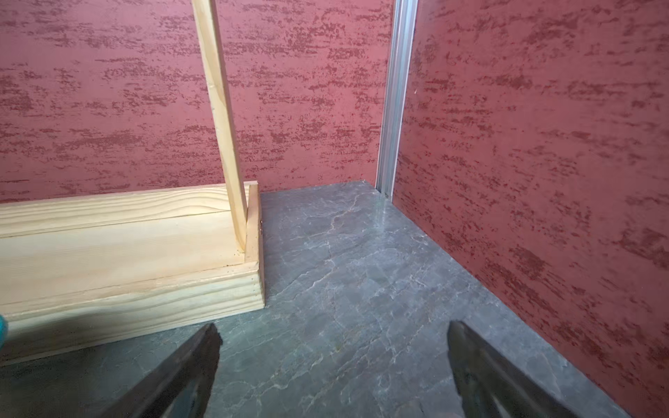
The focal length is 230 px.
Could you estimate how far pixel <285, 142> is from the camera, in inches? 19.3 in.
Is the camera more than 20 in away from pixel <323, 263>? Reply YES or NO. NO.
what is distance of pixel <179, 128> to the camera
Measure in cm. 42.7 cm.
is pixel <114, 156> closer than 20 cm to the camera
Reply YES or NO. NO.
